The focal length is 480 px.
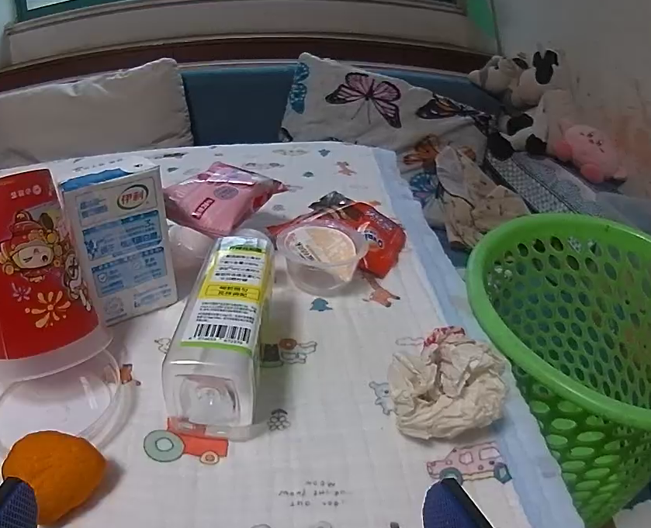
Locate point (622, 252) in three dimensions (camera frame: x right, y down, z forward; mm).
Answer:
(313, -26, 432)

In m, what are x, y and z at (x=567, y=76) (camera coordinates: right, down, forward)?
(0.727, -0.570, 1.204)

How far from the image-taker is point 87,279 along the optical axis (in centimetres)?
28.7

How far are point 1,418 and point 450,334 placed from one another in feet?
0.881

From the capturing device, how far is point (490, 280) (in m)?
0.409

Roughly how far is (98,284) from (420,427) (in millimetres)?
221

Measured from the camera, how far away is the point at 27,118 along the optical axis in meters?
1.133

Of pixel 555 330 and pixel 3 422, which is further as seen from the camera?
pixel 555 330

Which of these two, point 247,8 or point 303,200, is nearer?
point 303,200

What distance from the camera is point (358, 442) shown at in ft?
0.792

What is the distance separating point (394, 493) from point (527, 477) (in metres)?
0.077

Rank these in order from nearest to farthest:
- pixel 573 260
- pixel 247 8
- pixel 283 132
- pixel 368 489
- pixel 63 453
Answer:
1. pixel 63 453
2. pixel 368 489
3. pixel 573 260
4. pixel 283 132
5. pixel 247 8

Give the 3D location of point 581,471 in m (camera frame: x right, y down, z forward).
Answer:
(0.202, 0.142, 0.301)

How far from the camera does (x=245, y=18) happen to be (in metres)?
1.841

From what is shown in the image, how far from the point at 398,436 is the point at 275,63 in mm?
1369

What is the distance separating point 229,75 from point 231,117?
0.129 meters

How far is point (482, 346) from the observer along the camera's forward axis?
0.810 ft

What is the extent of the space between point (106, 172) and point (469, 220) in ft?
3.304

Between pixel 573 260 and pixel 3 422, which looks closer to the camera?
pixel 3 422

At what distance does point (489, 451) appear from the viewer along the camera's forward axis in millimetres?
239

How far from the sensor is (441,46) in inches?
67.87

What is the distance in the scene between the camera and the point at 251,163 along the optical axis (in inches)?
24.85

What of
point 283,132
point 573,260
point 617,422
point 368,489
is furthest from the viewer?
point 283,132
